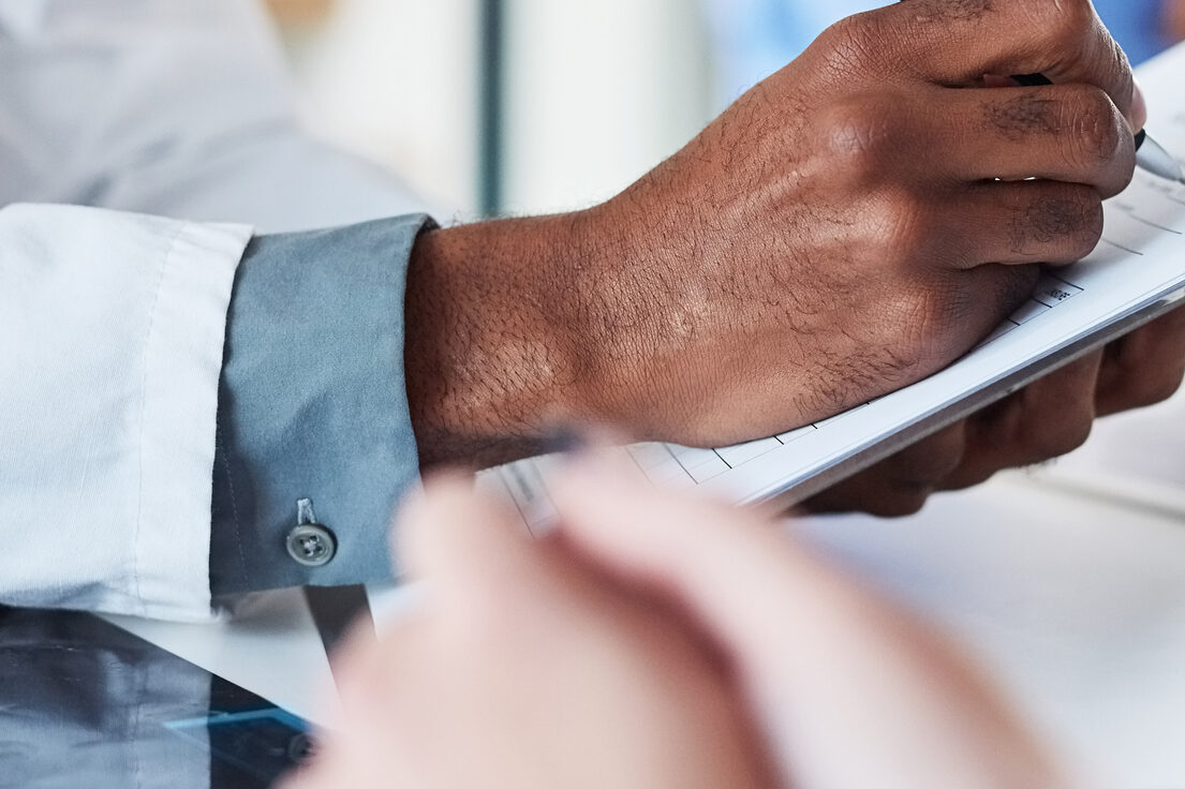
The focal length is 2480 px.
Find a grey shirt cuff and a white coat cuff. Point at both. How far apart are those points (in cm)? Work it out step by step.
Grey shirt cuff: pixel (314, 408), depth ≈ 64.4 cm
White coat cuff: pixel (180, 418), depth ≈ 64.0 cm
Gap across the image ≈ 3.4 cm
Depth gap = 64.4 − 64.0 = 0.4 cm
Distance = √(gap across the image² + depth gap²) = √(3.4² + 0.4²) = 3.4 cm
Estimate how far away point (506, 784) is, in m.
0.395
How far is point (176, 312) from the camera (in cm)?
64.6
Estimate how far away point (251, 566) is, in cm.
65.3
